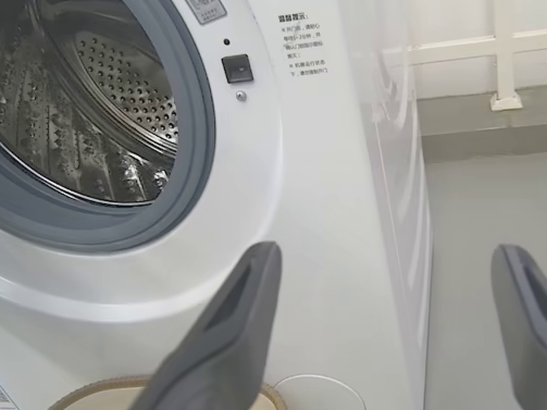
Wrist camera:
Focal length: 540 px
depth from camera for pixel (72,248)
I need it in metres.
0.582 meters.
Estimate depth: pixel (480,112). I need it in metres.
1.140 meters.
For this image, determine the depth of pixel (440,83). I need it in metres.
1.213 meters.
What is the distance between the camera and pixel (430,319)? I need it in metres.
0.750 meters.
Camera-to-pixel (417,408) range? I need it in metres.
0.562 meters.
